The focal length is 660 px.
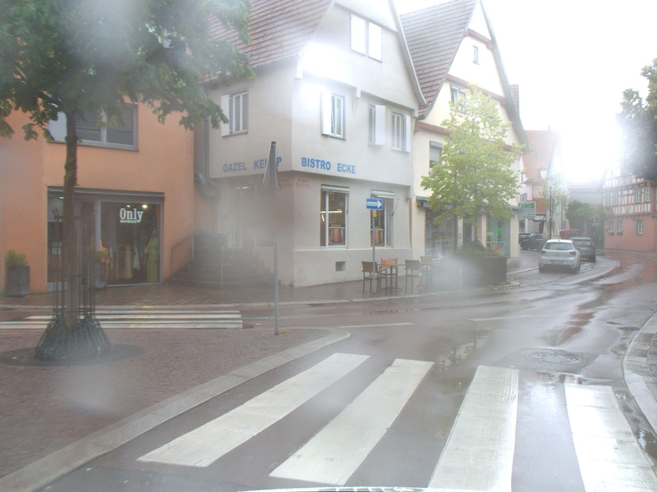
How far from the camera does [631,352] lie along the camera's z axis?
30.5 ft

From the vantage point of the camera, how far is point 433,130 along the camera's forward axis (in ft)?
92.4

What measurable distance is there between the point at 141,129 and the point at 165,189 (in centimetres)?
195

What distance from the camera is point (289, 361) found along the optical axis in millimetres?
8288

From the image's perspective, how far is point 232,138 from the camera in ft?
73.3

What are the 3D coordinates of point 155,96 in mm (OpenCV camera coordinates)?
(-2346, -1934, 8988)

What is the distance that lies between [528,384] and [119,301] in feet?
39.0

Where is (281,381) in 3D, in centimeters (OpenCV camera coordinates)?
(-52, 142, 729)

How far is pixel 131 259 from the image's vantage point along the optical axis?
2276cm

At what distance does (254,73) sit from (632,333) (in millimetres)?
7665

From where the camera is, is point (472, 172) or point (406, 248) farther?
point (406, 248)

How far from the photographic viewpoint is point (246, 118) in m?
22.0

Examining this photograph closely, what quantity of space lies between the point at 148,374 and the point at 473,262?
659 inches

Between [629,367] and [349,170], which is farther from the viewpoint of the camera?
[349,170]

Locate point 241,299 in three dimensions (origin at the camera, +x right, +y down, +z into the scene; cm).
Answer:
(-227, 131, 1722)

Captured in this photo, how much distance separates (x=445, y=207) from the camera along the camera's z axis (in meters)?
23.6

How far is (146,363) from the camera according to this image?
803cm

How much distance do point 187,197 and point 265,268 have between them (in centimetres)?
369

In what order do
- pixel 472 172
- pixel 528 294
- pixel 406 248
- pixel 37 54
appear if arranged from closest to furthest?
pixel 37 54, pixel 528 294, pixel 472 172, pixel 406 248

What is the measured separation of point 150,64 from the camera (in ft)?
28.4

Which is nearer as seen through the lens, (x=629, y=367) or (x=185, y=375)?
(x=185, y=375)

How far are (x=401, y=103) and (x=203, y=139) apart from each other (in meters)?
7.46

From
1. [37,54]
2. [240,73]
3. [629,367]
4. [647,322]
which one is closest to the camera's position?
[37,54]
